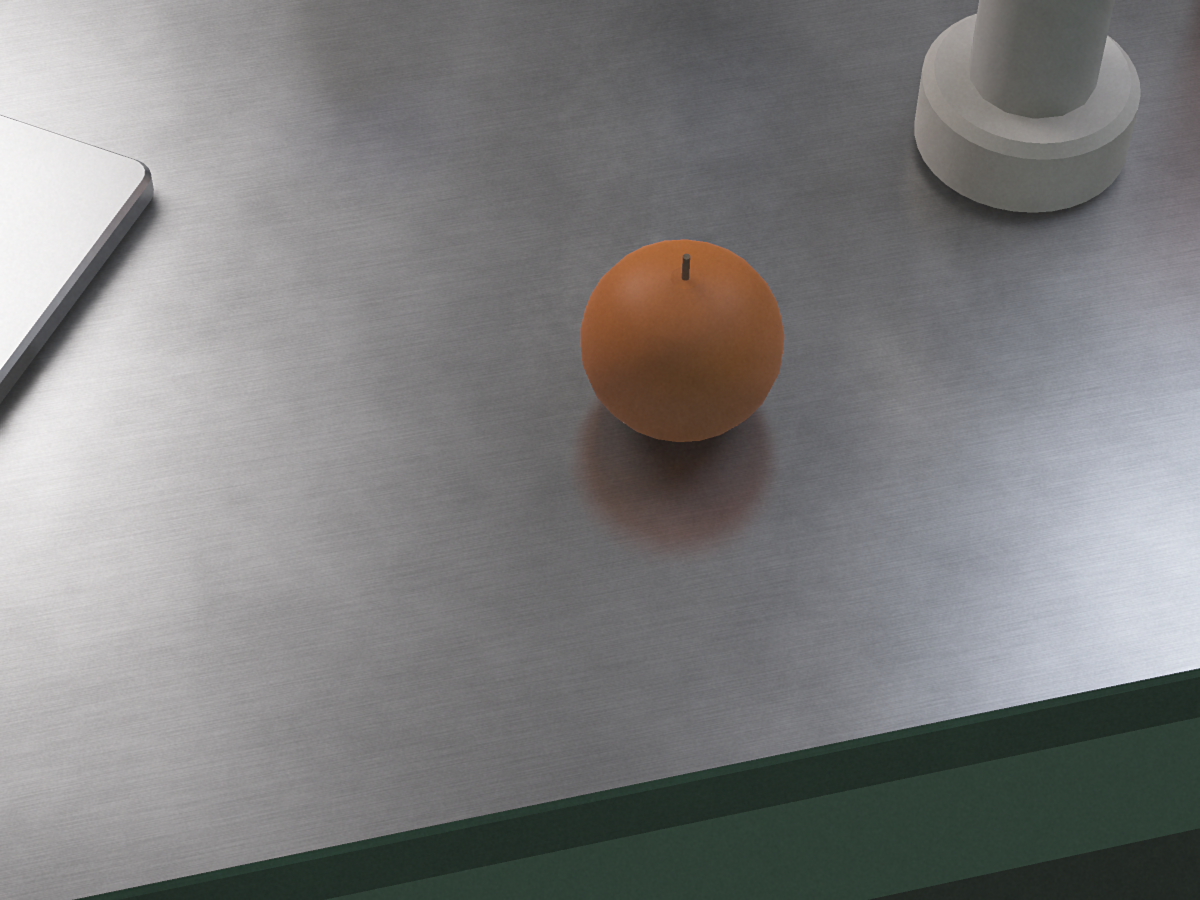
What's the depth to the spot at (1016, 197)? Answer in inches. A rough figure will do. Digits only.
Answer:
37
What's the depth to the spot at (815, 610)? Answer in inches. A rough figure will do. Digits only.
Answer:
33
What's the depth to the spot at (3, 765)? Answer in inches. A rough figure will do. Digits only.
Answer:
32
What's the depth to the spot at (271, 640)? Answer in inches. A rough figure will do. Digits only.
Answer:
33
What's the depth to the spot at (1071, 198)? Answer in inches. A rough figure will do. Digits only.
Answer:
37
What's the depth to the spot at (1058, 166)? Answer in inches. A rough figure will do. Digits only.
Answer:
37
